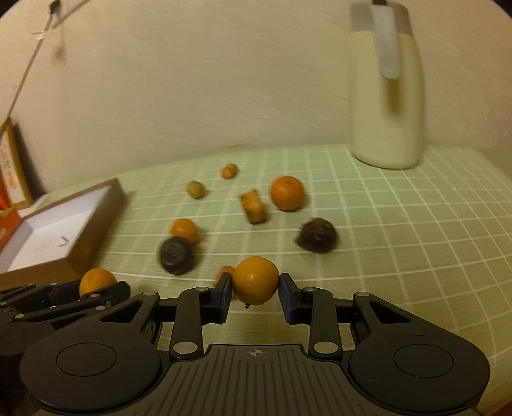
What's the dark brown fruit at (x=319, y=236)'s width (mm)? Somewhere near 36mm.
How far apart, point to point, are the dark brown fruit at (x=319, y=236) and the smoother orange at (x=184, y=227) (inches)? I'd say 5.6in.
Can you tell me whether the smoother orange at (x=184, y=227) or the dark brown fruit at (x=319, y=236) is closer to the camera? Looks like the dark brown fruit.
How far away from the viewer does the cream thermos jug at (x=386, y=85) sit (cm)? 24.9cm, roughly.
